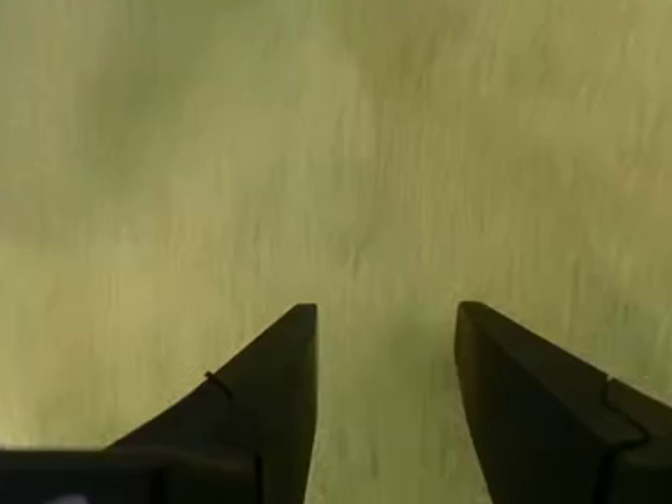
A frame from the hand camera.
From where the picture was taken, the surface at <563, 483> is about 69 mm away.
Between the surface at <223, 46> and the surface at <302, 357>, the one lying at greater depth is the surface at <223, 46>.
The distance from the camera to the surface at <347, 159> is 146 mm.
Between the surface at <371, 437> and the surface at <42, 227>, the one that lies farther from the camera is the surface at <42, 227>.
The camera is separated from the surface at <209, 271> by 150 mm.
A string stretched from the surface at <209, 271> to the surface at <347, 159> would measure 45 mm.
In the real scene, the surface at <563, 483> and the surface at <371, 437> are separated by 58 mm, point to point.
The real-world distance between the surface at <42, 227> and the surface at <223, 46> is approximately 72 mm.
